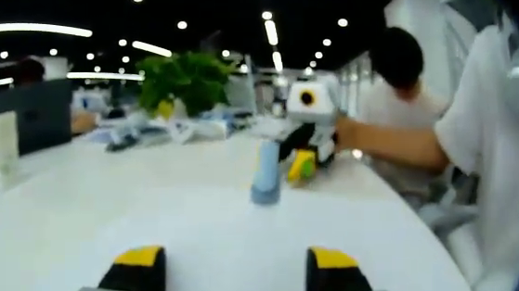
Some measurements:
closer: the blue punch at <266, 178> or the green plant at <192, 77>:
the blue punch
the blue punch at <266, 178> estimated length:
7 centimeters
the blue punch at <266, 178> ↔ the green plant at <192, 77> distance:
40 centimeters
